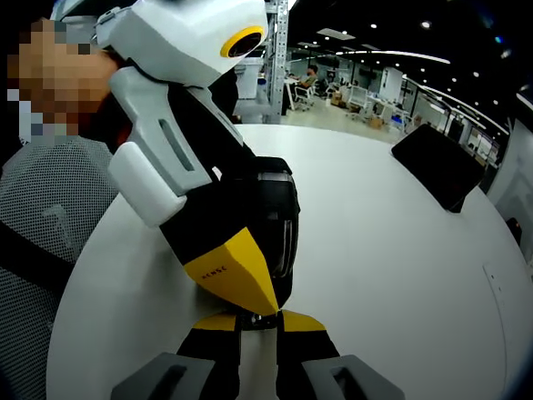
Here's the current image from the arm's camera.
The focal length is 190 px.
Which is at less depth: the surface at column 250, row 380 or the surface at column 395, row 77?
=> The surface at column 250, row 380 is nearer the lens.
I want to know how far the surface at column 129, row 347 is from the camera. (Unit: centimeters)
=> Roughly 8.5 cm from the viewpoint.
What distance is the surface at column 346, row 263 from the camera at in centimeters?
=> Roughly 16.4 cm from the viewpoint.
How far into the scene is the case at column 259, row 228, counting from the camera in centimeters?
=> It's roughly 9.1 cm from the lens.
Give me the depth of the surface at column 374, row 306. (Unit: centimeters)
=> Estimated at 12.9 cm.
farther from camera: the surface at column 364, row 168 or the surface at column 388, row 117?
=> The surface at column 388, row 117 is deeper.
